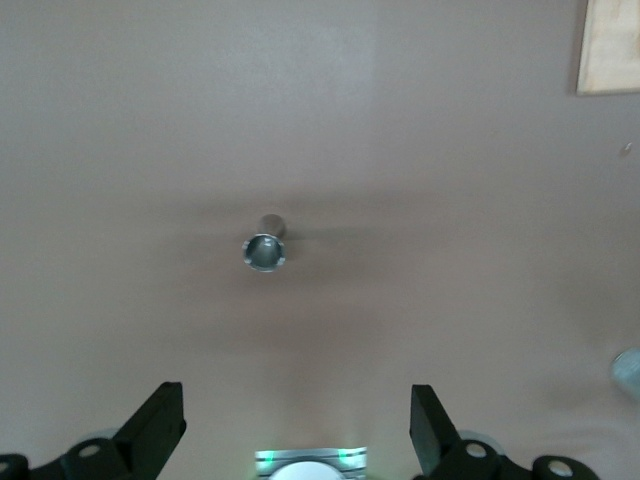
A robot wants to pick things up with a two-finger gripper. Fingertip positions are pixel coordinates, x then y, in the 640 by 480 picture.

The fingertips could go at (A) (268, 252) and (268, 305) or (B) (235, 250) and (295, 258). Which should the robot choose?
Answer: B

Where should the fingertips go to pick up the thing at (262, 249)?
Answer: [[238, 238], [293, 252]]

